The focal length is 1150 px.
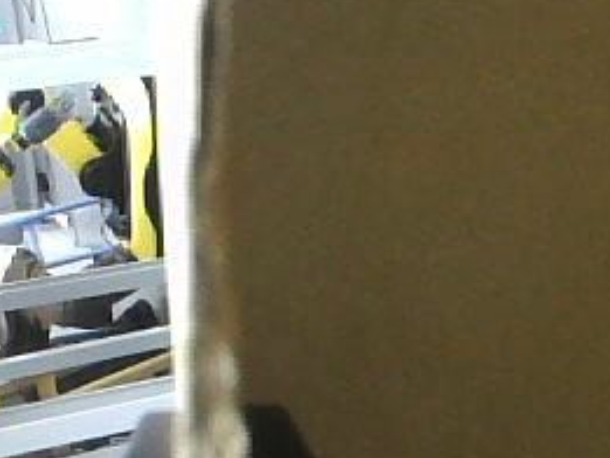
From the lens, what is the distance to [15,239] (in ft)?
10.257

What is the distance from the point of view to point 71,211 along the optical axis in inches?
121.13

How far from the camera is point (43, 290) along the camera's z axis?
219.1cm

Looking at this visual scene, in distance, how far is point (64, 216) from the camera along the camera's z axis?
122.53 inches

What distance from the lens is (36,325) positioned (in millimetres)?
2713

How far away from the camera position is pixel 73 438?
63.39 inches

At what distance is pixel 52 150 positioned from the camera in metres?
2.861

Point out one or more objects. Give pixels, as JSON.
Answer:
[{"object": "board", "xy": [590, 153]}]
